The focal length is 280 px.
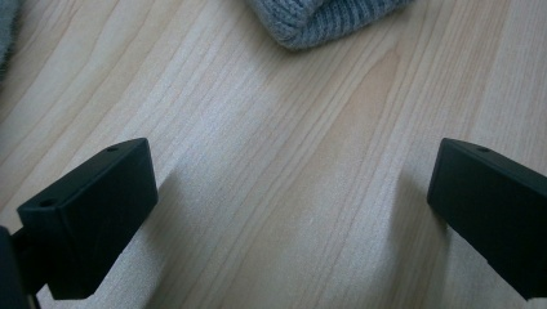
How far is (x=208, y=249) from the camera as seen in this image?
90 mm

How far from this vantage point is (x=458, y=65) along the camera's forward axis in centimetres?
11.9

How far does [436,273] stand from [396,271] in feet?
0.041

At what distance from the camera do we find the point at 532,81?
0.382 ft

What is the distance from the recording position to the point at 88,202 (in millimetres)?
57

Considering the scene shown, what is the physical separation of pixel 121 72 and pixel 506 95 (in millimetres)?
158

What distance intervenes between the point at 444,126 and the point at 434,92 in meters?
0.016

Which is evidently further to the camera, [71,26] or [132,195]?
[71,26]

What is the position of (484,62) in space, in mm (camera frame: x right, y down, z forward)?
(91, -40, 120)

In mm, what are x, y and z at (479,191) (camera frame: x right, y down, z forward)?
(51, 9, 68)

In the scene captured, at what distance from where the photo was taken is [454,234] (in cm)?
9.2

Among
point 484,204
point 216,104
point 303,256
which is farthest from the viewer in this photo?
point 216,104

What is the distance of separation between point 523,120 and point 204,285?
13.3 centimetres

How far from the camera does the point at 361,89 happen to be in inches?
4.46

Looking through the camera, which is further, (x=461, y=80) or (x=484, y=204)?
(x=461, y=80)

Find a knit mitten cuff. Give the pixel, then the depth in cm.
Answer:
(323, 16), 11.4 cm

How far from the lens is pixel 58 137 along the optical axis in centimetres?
10.4

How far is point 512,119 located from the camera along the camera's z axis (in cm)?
10.9
